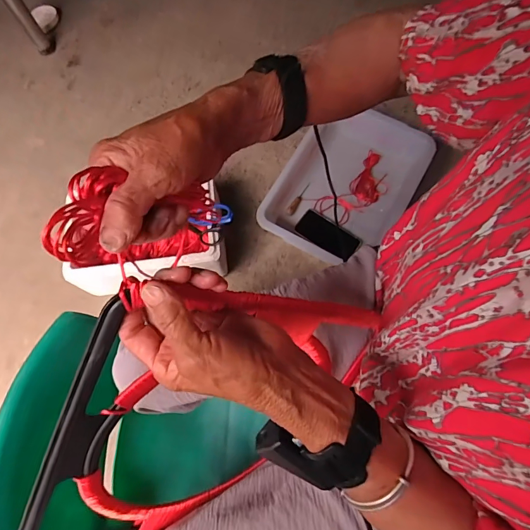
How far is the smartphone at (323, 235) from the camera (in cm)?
95.1
